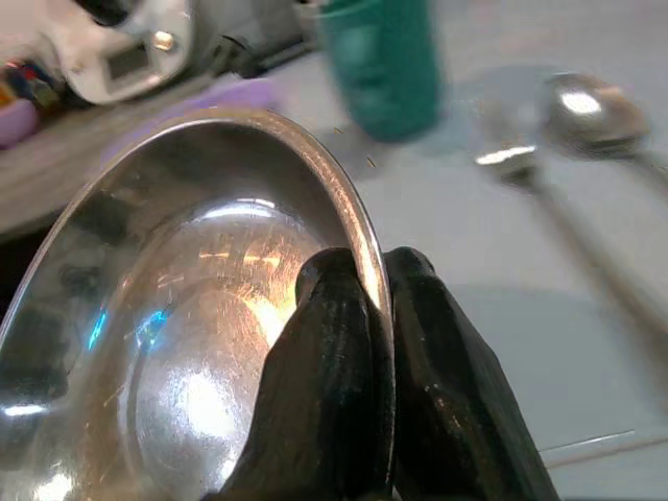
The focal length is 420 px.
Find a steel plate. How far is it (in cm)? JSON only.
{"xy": [197, 344], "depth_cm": 14.8}
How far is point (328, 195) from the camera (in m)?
0.094
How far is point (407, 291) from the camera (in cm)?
7.3
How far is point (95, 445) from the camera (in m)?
0.155
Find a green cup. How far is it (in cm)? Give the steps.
Location: (380, 63)
Edge pixels: (335, 76), (435, 56)
Size in the image = sqrt((435 - 335)^2 + (76 - 56)^2) = 102 px
Physical size: about 6.0 cm
Distance = focal length * physical size / size in the image = 420 * 6.0 / 102 = 24.7 cm
